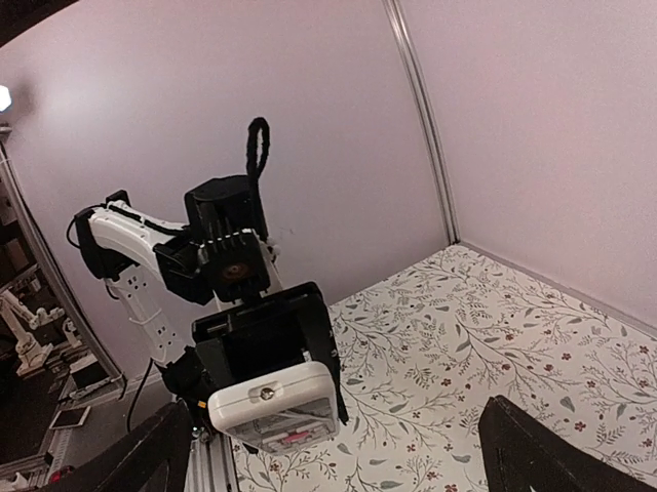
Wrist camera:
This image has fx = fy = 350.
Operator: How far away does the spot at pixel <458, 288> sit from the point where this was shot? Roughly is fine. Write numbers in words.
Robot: Seventy-six centimetres
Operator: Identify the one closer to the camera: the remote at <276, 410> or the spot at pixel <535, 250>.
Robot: The remote at <276, 410>
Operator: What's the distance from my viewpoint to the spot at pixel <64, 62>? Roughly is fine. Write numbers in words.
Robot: Fifty-five centimetres
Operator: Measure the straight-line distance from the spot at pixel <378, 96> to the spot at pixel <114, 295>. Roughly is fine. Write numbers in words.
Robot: Seventy-five centimetres
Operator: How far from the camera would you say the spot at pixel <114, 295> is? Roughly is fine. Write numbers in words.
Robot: Fifty-four centimetres
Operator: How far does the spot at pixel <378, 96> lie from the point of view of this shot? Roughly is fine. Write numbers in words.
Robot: Eighty-three centimetres
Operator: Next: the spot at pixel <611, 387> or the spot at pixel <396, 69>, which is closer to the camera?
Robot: The spot at pixel <611, 387>
